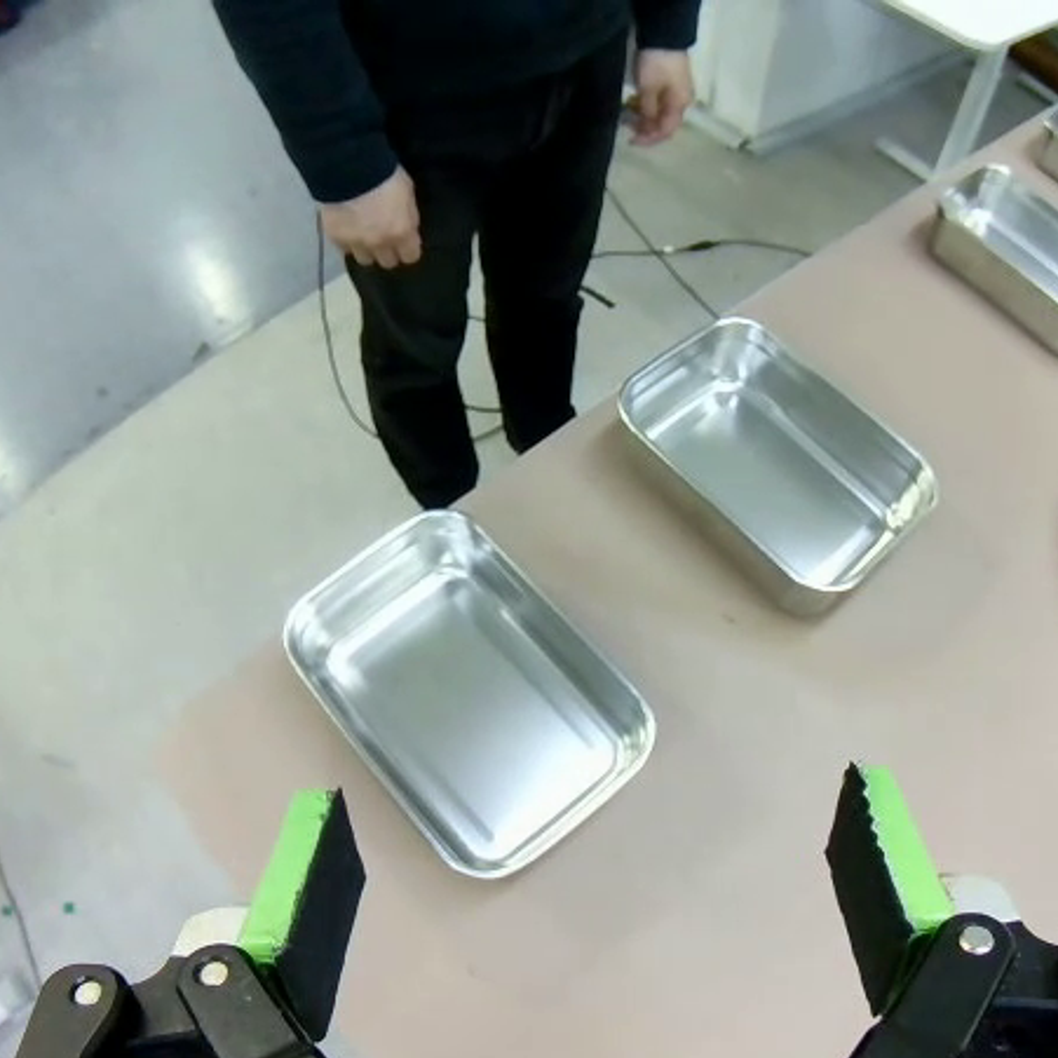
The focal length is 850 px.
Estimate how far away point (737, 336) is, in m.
0.54
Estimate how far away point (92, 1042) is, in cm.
7.8
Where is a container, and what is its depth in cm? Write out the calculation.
Pixel: (780, 468)
Edge pixels: (668, 354), (881, 560)
Size in the image = √((881 − 668)² + (560 − 354)²) = 296 px
Real size ≈ 18.8 cm
Distance = focal length × real size ÷ size in the image = 850 × 18.8 ÷ 296 = 54.0 cm
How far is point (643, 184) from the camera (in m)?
1.95
